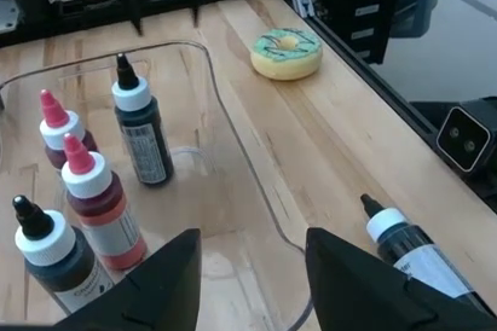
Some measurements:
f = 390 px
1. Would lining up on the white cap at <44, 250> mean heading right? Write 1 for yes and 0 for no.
0
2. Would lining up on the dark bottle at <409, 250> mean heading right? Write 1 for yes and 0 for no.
1
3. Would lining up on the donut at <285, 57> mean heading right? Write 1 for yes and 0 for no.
1
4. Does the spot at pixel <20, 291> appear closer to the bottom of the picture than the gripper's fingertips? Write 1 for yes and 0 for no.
1
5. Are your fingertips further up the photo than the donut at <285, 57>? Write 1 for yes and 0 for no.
0
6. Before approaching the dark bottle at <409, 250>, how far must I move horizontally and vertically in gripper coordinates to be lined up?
11.2 cm to the right; 7.9 cm down
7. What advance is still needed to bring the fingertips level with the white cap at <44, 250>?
8.0 cm
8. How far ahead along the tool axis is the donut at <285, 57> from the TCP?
35.7 cm
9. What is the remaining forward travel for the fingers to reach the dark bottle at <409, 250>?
12.6 cm
